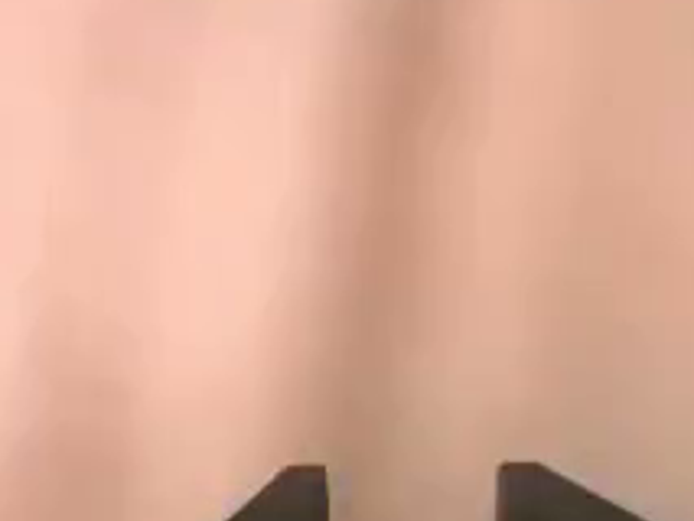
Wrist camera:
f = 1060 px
Question: Give the depth of the point at <144, 363> relative to the camera.
A: 21 cm
B: 31 cm
Answer: A

Question: How far into the scene is the point at <239, 174>, counting from the camera?
A: 47 cm
B: 97 cm
C: 201 cm
D: 23 cm
Answer: D

Question: How far back from the lens is the point at <255, 239>?
A: 15 cm
B: 10 cm
C: 22 cm
Answer: C

Question: how much deeper in the frame is the point at <588, 83> than the point at <92, 460>
A: 3 cm
B: 4 cm
C: 6 cm
Answer: B

